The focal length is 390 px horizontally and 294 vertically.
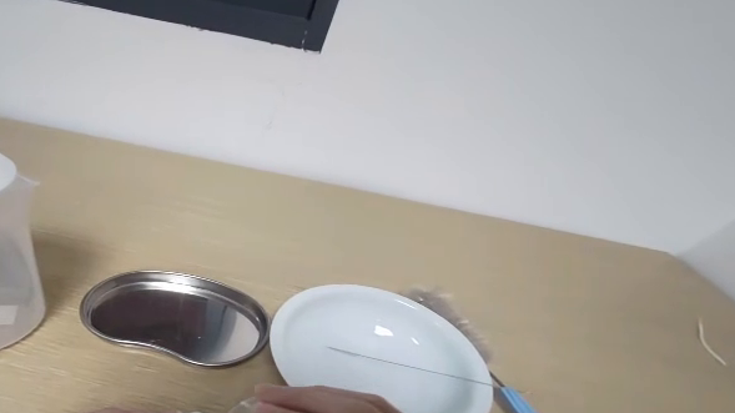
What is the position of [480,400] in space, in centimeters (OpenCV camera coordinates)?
(9.1, 21.4, 34.0)

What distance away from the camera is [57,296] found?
0.333 meters

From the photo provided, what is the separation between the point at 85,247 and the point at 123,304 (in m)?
0.147

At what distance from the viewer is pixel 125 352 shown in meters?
0.295

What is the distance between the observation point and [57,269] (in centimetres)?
37.1

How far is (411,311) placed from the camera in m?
0.407

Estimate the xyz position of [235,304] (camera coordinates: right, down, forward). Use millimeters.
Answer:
(-139, 140, 388)

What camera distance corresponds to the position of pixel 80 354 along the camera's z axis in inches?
10.92

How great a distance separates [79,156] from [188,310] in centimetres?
38.8

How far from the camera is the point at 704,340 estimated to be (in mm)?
682

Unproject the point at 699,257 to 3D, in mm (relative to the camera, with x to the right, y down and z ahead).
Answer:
(639, 153, 1017)

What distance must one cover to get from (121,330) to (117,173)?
331 mm

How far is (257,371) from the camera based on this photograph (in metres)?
0.331

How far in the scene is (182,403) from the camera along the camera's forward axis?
10.59 inches

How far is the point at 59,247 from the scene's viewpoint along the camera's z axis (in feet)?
1.323
